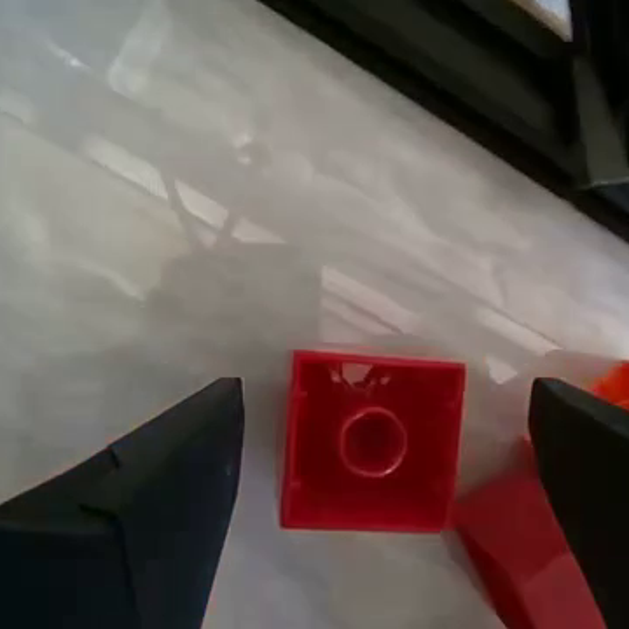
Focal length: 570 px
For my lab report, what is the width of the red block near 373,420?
3 centimetres

